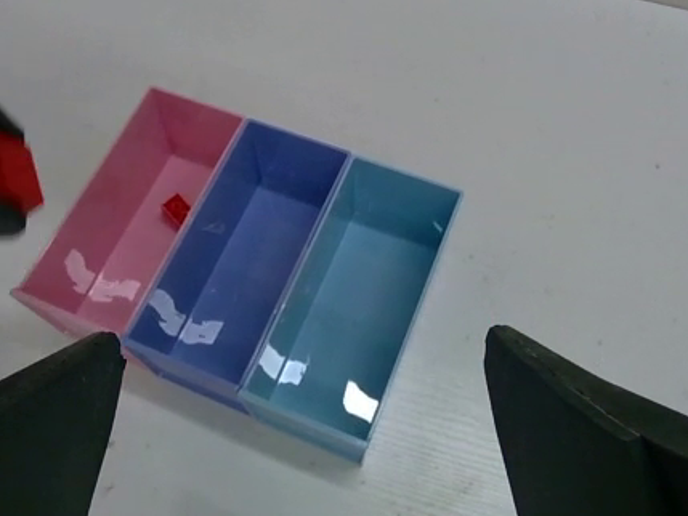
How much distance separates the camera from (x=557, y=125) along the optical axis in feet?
1.631

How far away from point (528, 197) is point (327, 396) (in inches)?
8.17

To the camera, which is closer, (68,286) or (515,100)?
(68,286)

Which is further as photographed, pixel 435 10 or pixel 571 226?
pixel 435 10

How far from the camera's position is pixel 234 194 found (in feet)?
1.417

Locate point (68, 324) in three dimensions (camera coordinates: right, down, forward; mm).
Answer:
(-164, 40, 370)

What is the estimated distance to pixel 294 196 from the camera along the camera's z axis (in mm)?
463

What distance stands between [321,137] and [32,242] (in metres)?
0.229

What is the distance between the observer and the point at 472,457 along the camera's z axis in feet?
1.286

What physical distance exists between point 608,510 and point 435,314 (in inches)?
13.66

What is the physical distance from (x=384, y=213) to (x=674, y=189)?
22.0cm

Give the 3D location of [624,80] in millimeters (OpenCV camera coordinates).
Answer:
(226, -143, 516)

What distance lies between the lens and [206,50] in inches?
20.88

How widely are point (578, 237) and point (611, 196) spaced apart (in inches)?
1.79

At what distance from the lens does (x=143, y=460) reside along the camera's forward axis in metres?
0.390

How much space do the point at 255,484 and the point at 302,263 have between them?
139 millimetres

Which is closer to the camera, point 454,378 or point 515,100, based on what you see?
point 454,378

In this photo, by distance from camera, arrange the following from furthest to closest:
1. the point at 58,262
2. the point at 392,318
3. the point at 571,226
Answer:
the point at 571,226 → the point at 392,318 → the point at 58,262

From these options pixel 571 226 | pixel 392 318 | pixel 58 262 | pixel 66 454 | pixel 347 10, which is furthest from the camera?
pixel 347 10

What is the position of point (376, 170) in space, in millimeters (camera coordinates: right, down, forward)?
(20, -55, 401)

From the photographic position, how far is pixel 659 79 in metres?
0.517

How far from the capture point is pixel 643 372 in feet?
1.360

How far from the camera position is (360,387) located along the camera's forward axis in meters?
0.406
